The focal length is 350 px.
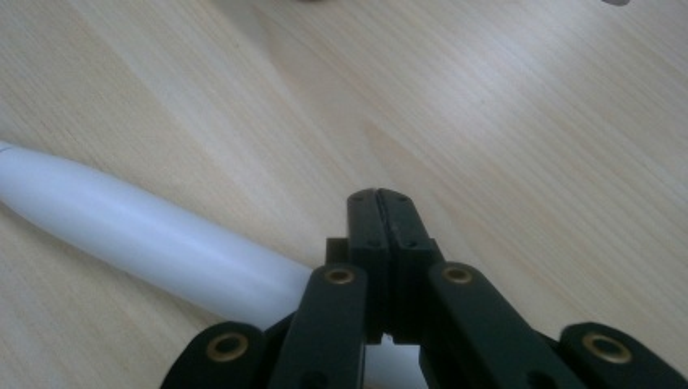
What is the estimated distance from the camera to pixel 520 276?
155 mm

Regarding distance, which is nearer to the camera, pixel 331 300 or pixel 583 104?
pixel 331 300

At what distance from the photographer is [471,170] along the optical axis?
172 mm

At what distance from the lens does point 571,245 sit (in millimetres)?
169

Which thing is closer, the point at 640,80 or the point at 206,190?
the point at 206,190

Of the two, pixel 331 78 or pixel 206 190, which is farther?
pixel 331 78

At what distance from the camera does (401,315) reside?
0.252 ft

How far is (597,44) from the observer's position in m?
0.244

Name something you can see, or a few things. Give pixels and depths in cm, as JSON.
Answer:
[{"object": "white handle", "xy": [145, 235], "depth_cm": 10.7}]

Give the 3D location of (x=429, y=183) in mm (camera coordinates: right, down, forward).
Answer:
(40, -5, 164)

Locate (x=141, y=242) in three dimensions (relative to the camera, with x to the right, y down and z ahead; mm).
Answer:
(-61, 15, 107)

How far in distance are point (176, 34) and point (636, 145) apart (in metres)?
0.264

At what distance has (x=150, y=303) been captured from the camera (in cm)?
11.8

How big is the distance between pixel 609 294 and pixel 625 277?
0.049 ft

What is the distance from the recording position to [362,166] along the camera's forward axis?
0.159 meters

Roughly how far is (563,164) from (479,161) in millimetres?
53

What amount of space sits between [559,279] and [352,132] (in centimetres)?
11.6

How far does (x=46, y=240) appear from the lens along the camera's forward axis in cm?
11.8
